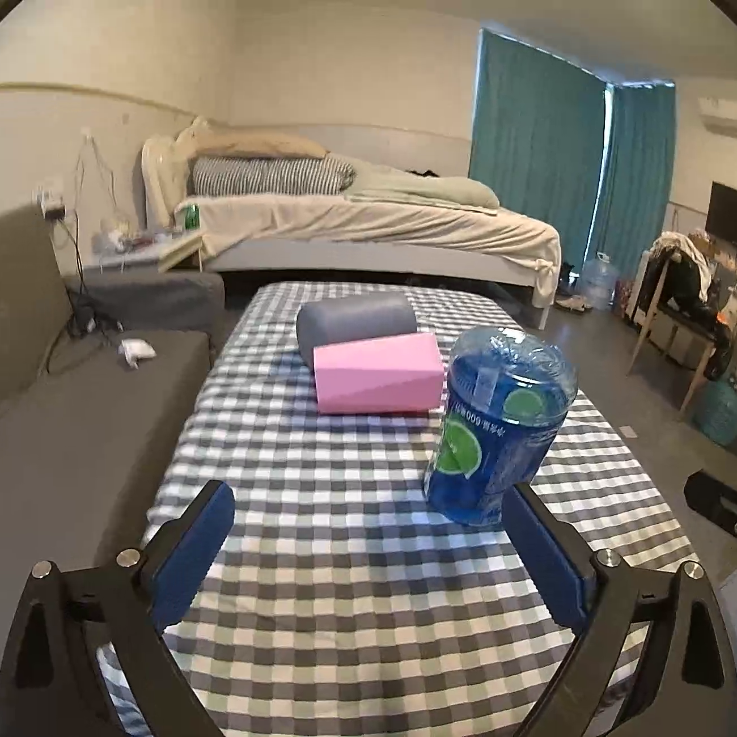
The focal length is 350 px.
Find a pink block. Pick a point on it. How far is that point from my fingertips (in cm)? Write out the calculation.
Where the fingertips would meet: at (367, 478), depth ≈ 13.1 cm
Pink block: at (397, 372), depth ≈ 25.9 cm
Forward = object depth − fingertip depth = 25.9 − 13.1 = 12.8 cm
Right of the fingertips ≈ 2.2 cm
Down from the fingertips ≈ -4.6 cm
Distance = √(forward² + right² + down²) = √(12.8² + 2.2² + (-4.6)²) = 13.8 cm
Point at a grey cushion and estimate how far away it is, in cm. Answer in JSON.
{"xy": [89, 439], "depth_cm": 47.8}
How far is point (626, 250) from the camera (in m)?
2.575
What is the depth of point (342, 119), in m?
2.300
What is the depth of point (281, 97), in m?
2.108
